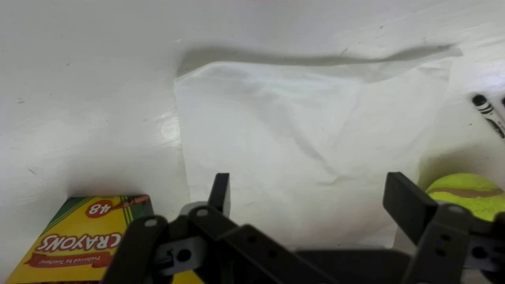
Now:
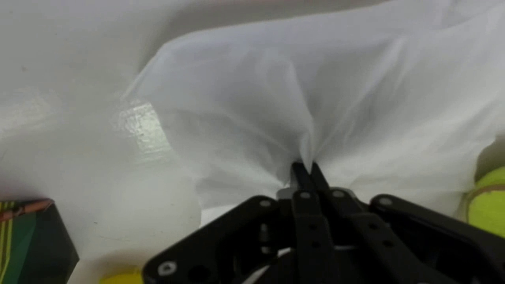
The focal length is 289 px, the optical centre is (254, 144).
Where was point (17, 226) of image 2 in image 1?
[131, 208]
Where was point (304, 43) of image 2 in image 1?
[306, 98]
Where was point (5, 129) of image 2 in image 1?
[128, 150]
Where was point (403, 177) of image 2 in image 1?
[377, 179]
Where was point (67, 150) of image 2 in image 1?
[161, 162]
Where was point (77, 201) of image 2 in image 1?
[162, 194]
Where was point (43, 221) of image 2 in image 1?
[144, 206]
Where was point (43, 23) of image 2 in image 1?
[159, 94]
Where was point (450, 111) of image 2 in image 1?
[404, 136]
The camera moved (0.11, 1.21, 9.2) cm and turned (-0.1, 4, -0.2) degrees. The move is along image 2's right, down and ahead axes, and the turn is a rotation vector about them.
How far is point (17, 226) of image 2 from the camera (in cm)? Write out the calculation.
In image 1: (131, 208)
Lens distortion: small
Corrected for the turn = (131, 208) rotated by (0.1, -4, 0.2) degrees = (106, 209)
Disparity in x = 106 - 17 = 89 px
Pixels from centre = 106 - 254 = -148 px
Depth = (focal length * move right - pixels from centre * move ahead) / disparity = (289 * 0.11 - (-148) * 9.2) / 89 = (31.79 - (-1361.6)) / 89 = 1393.39 / 89 = 15.7 cm
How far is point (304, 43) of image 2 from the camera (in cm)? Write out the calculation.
In image 1: (306, 98)
Lens distortion: small
Corrected for the turn = (306, 98) rotated by (0.1, -4, 0.2) degrees = (286, 98)
Disparity in y = 98 - 43 = 55 px
Pixels from centre = 98 - 144 = -46 px
Depth = (focal length * move down - pixels from centre * move ahead) / disparity = (289 * 1.21 - (-46) * 9.2) / 55 = (349.69 - (-423.2)) / 55 = 772.89 / 55 = 14.1 cm
